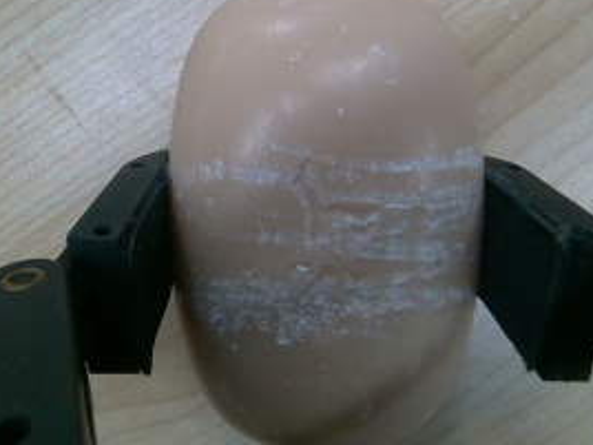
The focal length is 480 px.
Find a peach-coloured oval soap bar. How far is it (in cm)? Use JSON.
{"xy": [326, 158], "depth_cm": 6.9}
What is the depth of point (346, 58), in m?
0.070
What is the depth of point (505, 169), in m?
0.086
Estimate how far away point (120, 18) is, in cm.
10.4
